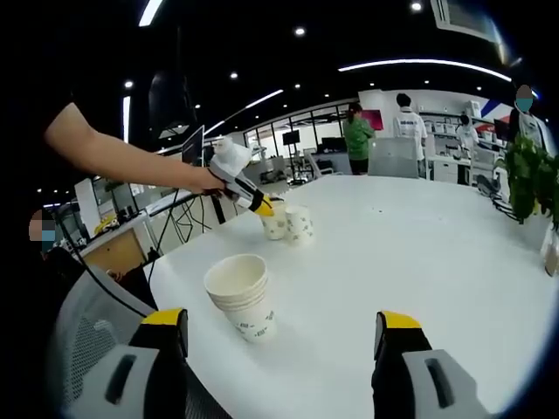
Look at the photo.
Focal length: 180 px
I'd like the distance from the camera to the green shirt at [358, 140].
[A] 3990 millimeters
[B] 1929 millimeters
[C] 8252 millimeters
B

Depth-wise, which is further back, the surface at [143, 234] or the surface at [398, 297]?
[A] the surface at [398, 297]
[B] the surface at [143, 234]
B

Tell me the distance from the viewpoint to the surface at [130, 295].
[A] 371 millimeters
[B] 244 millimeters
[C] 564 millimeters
B

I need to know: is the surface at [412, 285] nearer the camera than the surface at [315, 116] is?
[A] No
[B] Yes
B

